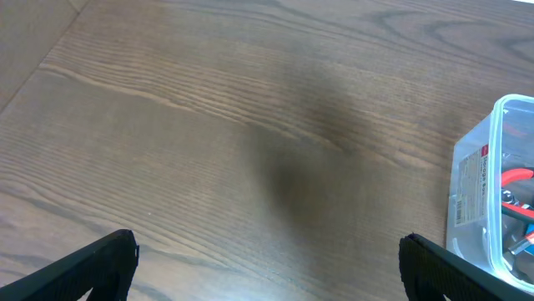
[INFO] fingertip-to-red-and-black pliers distance: 0.33 metres.
